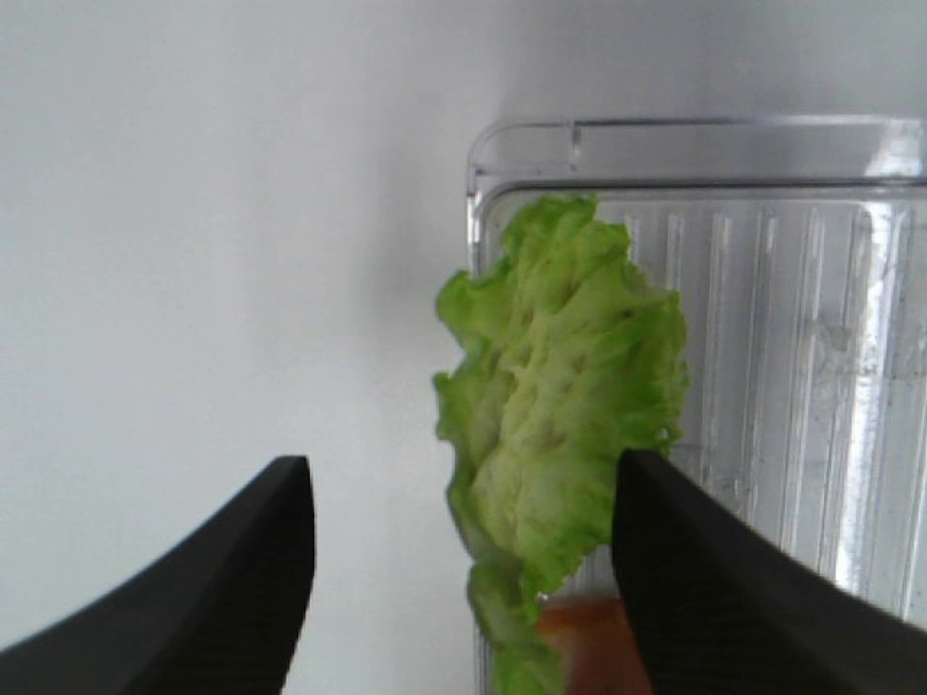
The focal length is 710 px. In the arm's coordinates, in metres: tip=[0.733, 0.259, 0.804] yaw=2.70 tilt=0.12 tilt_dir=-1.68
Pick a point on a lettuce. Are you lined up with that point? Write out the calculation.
Lettuce: at (568, 380)
Where the gripper would land: (460, 503)
Gap right in the image ≈ 0.025 m
Gap up in the image ≈ 0.003 m
Image right, in the arm's axes = (cos(yaw), sin(yaw)) = (cos(2.70), sin(2.70)) = (-0.904, 0.427)
Image up, in the arm's axes = (-sin(yaw), cos(yaw)) = (-0.427, -0.904)
Move = gap right × image right + gap up × image up = 0.025 × (-0.904, 0.427) + 0.003 × (-0.427, -0.904) = (-0.024, 0.008) m
New position = tip + move = (0.733, 0.259) + (-0.024, 0.008) = (0.709, 0.267) m
Length of the move = √((-0.024)² + 0.008²) = 0.025 m
Lined up (within 0.02 m)? 0.025 ≥ 0.02, so no
